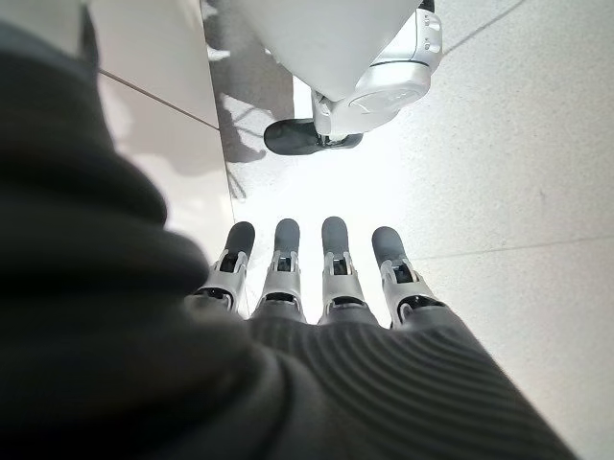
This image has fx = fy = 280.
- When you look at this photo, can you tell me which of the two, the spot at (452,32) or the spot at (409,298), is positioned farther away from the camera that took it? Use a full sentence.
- Of the spot at (452,32) and the spot at (409,298), the one farther from the camera is the spot at (452,32).
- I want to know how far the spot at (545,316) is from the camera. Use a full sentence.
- From the lens, the spot at (545,316) is about 58 centimeters away.
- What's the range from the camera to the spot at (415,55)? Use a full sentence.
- The spot at (415,55) sits 23 centimeters from the camera.
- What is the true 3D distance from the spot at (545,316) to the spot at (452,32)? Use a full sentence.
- The vector from the spot at (545,316) to the spot at (452,32) has a length of 58 centimeters.
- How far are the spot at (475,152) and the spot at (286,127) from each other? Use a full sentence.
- The distance separating the spot at (475,152) and the spot at (286,127) is roughly 35 centimeters.
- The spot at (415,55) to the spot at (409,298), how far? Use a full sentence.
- As the crow flies, the spot at (415,55) to the spot at (409,298) is 23 centimeters.
